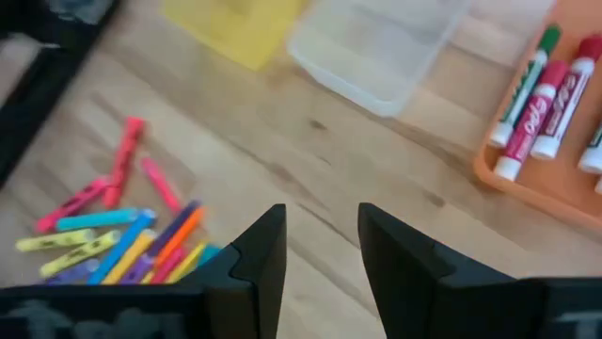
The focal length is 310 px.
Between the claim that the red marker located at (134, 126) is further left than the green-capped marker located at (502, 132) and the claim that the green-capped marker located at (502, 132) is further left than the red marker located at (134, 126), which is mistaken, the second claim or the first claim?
The second claim.
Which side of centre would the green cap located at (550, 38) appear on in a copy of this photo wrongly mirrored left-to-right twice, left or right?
Right.
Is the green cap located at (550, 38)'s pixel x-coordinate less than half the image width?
No.
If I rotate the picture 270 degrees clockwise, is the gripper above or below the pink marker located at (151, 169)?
Above.
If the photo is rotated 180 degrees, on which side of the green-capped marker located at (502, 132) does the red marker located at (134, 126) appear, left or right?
Right.
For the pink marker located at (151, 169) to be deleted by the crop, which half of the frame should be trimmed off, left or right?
Left.
